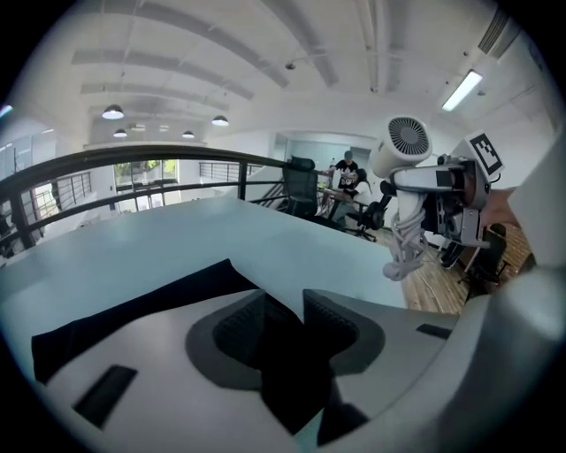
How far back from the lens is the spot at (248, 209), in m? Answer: 0.56 m
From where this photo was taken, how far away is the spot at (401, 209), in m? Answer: 0.16 m
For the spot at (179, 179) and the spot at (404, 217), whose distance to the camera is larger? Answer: The spot at (179, 179)
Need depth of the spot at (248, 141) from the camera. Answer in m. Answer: 4.63 m
